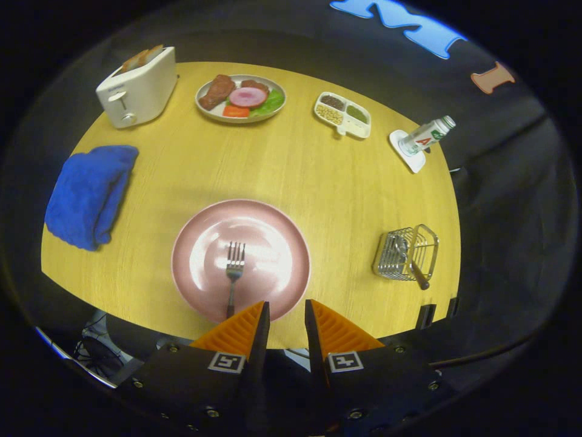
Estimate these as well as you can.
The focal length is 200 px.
which one is more distant the small divided tray at (342, 113) or the pink plate at (201, 243)
Answer: The small divided tray
what is distance of the spot at pixel (406, 224) to the camera
(in cm)
Answer: 40.9 centimeters
Range to the spot at pixel (344, 267), in cm?
Answer: 32.7 centimeters
Is the metal fork at (234, 270) at a shallower depth than the bottle at (425, 136)? Write 1 for yes and 0 for no.
Answer: 1
I'm wondering how far the bottle at (425, 136) is from the small divided tray at (342, 113). (in cm)
Answer: 23.6 centimeters
What's the as-the-crow-flies distance from the spot at pixel (344, 267) to the pink plate at (201, 243), in cm?
Answer: 23.6 centimeters
For this image, is the spot at pixel (375, 260) less than 20 centimeters away from the camera? Write 1 for yes and 0 for no.
Answer: 0
Less than 64 centimeters from the camera: is that where the spot at pixel (230, 195) is? Write 1 for yes and 0 for no.
Answer: 1
